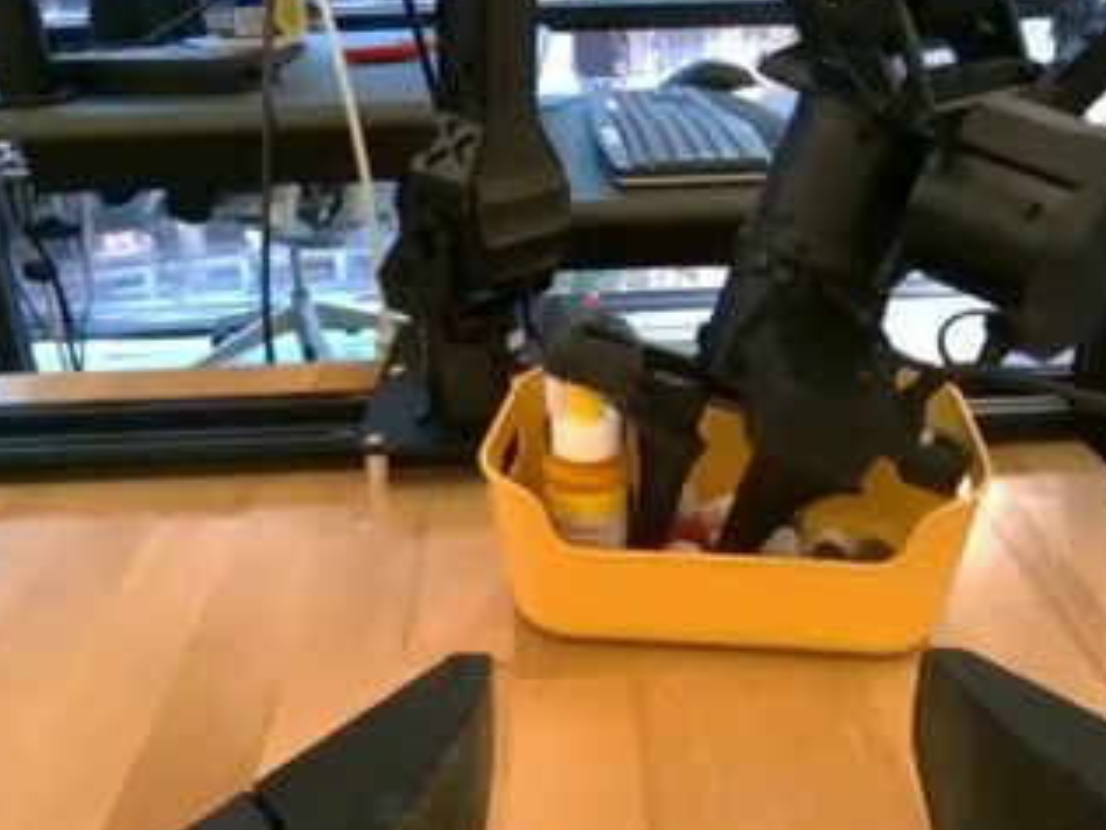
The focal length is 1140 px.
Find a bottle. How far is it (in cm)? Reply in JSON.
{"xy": [582, 474], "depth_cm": 46.6}
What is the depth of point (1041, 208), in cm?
36.9
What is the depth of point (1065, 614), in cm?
50.1
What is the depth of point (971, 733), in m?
0.093
